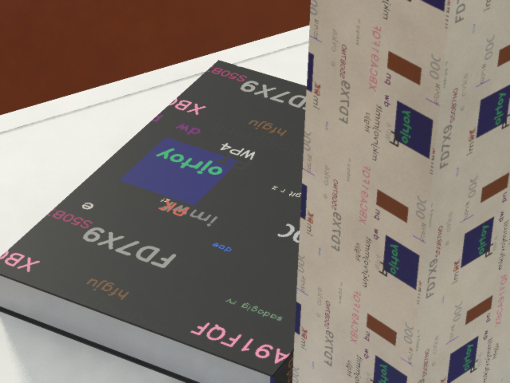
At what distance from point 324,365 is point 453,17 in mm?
168

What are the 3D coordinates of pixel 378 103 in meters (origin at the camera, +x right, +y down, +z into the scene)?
(0.040, -0.028, 0.536)

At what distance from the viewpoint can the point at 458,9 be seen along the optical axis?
0.499m

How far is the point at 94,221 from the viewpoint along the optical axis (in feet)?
2.389

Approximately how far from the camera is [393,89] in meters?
0.528

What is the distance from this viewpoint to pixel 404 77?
52.2cm

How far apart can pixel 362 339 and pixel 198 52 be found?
1.038 meters

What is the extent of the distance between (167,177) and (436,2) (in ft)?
0.917

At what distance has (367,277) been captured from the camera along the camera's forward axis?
576mm

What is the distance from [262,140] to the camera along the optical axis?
78.4 cm

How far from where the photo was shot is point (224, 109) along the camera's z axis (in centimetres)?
80.5

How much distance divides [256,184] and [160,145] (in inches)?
2.14

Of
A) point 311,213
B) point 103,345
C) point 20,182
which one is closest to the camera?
point 311,213

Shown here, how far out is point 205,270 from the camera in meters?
0.702

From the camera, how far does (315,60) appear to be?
0.552m

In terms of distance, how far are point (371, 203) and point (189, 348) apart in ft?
0.457

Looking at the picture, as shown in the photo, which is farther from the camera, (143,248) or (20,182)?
(20,182)

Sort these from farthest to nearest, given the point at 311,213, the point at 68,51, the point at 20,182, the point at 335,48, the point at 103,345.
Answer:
the point at 68,51 → the point at 20,182 → the point at 103,345 → the point at 311,213 → the point at 335,48

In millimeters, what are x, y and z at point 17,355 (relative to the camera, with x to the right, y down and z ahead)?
(-98, 68, 686)

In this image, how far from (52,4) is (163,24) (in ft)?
0.436

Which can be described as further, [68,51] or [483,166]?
[68,51]

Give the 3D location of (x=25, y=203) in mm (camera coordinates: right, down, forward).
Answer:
(-107, 6, 774)

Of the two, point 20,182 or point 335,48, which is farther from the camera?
point 20,182
